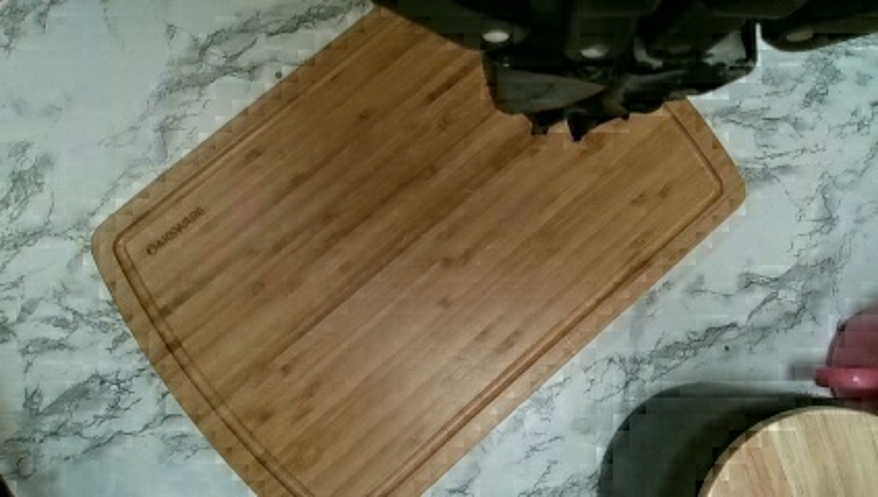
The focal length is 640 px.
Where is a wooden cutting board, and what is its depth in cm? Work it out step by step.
Location: (415, 280)
Edges: (290, 77), (540, 383)
Apparent size = sqrt((540 - 290)^2 + (383 - 77)^2) = 395 px
Real size ≈ 29.3 cm
Depth = focal length * real size / apparent size = 640 * 29.3 / 395 = 47.5 cm
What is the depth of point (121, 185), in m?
0.483
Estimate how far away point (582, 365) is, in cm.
46.6
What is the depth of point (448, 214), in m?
0.466
